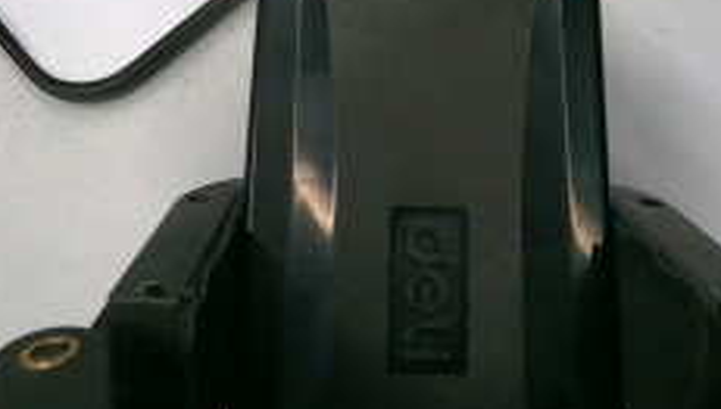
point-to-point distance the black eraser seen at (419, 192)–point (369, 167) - 0.006m
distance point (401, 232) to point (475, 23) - 0.026m
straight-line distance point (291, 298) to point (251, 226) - 0.010m
